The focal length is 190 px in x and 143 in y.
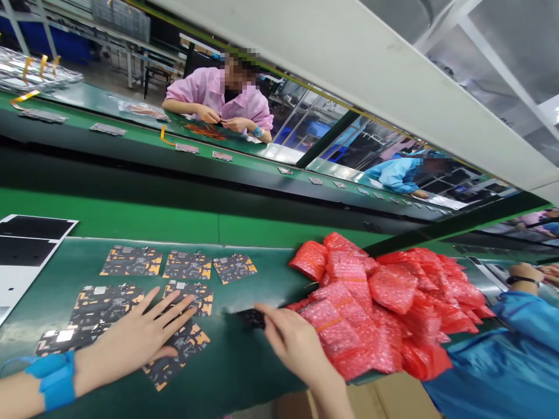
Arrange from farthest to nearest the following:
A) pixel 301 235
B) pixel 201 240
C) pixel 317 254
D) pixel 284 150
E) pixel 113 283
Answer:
1. pixel 284 150
2. pixel 301 235
3. pixel 317 254
4. pixel 201 240
5. pixel 113 283

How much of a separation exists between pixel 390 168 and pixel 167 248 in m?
1.927

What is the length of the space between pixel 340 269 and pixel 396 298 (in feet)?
0.430

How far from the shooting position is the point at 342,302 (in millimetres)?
424

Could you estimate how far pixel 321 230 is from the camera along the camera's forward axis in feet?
2.473

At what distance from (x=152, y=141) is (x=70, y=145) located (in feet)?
0.809

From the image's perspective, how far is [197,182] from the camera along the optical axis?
564 mm

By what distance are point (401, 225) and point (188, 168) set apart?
46.15 inches

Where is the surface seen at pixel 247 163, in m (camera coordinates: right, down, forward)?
(-0.153, -0.283, 0.850)

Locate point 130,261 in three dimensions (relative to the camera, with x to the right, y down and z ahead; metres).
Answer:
(-0.288, 0.135, 0.313)

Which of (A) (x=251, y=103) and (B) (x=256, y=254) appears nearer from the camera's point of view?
(B) (x=256, y=254)

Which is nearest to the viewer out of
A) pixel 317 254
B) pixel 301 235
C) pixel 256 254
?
pixel 256 254

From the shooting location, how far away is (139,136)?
23.74 inches

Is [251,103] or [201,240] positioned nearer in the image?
[201,240]

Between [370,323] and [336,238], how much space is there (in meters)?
0.294

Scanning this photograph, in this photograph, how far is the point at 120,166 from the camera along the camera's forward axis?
45.4 cm

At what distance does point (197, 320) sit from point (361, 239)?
67.5cm

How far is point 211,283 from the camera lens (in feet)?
1.212

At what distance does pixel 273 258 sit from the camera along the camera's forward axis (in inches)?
19.91

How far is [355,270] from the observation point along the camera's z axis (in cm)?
49.2

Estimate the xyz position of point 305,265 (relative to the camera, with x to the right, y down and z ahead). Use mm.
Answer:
(64, 192, 497)

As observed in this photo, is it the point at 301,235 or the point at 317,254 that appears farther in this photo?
the point at 301,235

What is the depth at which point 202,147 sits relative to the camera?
2.506ft
